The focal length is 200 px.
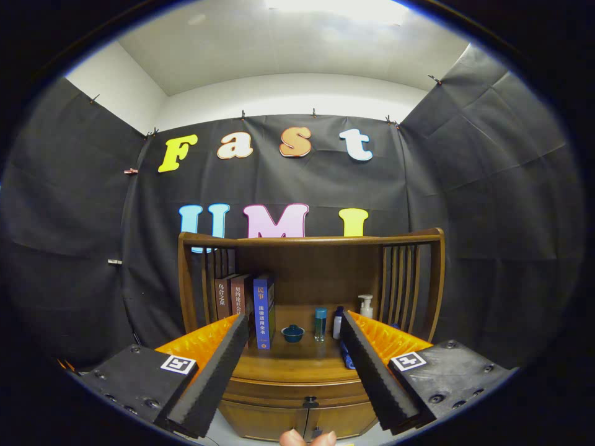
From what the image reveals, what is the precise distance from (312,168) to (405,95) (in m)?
1.43

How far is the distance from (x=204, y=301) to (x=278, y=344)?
291 millimetres

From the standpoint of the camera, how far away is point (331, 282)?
672 mm

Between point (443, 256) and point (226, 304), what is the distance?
0.54m

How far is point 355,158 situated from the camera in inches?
42.77

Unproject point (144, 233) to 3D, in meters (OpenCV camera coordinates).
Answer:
(-0.931, 0.064, 0.984)

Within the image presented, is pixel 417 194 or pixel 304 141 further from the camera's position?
pixel 304 141

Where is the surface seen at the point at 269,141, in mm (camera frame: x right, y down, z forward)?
(-162, -563, 1123)

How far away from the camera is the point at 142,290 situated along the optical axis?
92.4 centimetres

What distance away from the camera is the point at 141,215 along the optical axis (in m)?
1.01

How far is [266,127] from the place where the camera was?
1.16 metres

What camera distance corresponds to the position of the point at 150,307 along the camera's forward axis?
0.91 meters

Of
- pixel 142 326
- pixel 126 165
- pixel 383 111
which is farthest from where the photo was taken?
pixel 383 111

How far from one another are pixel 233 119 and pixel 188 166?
487 mm

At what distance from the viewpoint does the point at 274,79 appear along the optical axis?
1392 millimetres

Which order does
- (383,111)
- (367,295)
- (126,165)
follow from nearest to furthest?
(367,295)
(126,165)
(383,111)

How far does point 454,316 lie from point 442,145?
3.320ft

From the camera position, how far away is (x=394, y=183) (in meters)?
1.04

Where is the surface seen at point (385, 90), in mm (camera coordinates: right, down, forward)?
(816, -1409, 1342)

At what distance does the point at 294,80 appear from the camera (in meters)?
1.38

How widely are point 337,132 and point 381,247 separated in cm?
88.4

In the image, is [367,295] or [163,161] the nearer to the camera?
[367,295]
